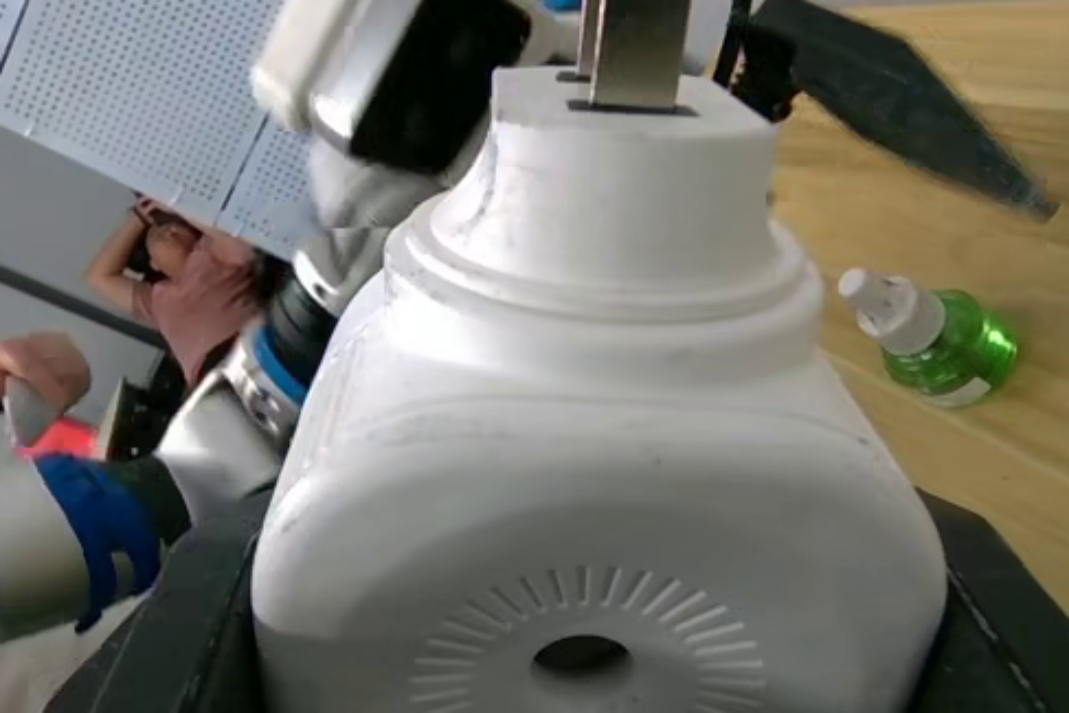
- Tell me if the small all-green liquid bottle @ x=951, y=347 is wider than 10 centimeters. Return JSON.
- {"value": false}
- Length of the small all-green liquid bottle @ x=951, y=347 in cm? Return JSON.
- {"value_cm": 7.6}
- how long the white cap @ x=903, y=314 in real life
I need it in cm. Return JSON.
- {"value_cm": 4.3}
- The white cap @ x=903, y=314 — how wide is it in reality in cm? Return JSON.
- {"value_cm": 2.5}
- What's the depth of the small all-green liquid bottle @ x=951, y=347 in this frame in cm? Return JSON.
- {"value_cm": 33.8}
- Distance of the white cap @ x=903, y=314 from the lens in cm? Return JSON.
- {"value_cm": 33.2}
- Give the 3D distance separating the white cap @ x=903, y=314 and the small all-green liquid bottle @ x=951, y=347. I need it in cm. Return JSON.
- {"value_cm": 2.6}
